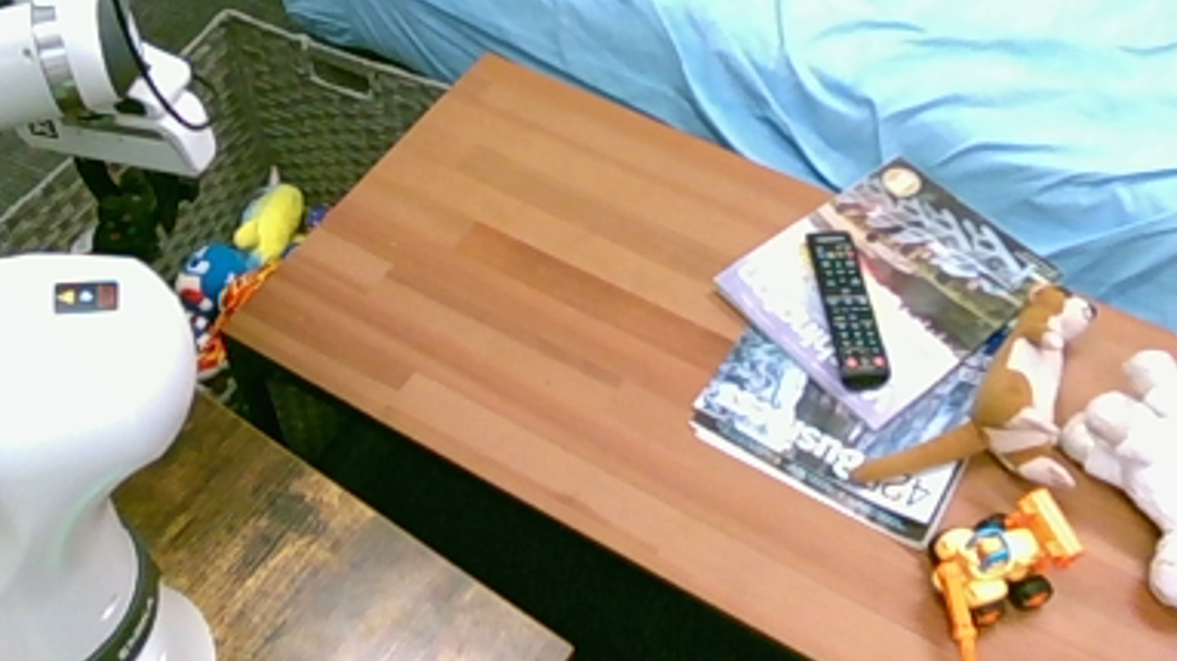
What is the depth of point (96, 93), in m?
1.008
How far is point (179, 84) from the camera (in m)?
1.139
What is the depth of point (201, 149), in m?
1.168
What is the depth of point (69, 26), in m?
0.995
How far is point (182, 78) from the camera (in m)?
1.144
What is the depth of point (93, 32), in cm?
99.7
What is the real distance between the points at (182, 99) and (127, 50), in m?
0.150
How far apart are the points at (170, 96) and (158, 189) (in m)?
0.132
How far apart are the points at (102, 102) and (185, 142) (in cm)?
13.5
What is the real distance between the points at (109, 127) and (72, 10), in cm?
19.1
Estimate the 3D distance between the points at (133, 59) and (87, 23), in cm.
4.5
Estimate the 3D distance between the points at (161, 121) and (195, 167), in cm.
6.0
